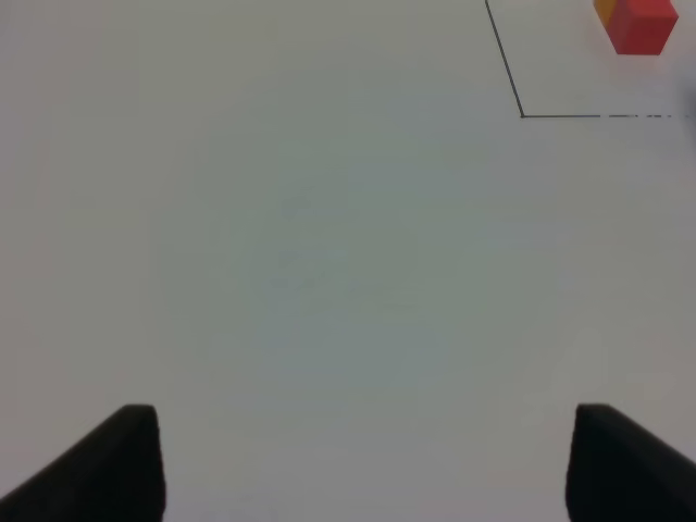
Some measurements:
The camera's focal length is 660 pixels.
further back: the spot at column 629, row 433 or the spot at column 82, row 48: The spot at column 82, row 48.
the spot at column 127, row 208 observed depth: 44.6 cm.
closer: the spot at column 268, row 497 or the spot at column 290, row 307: The spot at column 268, row 497.
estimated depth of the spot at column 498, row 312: 41.2 cm.
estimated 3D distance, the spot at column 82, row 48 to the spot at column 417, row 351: 37.9 cm.
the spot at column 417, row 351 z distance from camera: 39.2 cm.
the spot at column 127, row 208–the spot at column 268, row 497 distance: 22.0 cm.
